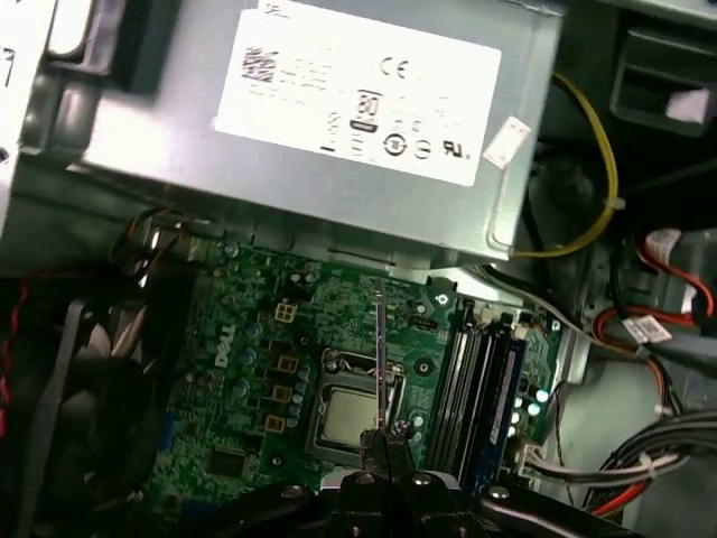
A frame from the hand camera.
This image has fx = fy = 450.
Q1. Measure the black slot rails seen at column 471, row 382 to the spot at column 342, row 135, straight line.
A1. Somewhere around 18.8 centimetres.

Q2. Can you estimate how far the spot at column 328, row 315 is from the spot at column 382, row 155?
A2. That's roughly 15.5 centimetres.

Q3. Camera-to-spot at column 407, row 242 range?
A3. Maybe 14.6 centimetres.

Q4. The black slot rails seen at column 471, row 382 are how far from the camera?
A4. 26.8 centimetres.

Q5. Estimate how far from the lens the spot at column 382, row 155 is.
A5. Maybe 13.1 centimetres.

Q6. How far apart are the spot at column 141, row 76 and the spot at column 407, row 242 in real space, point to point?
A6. Estimated: 9.4 centimetres.

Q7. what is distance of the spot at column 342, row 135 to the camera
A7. About 13.1 centimetres from the camera.

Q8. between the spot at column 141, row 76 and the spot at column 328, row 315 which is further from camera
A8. The spot at column 328, row 315 is the farther one.

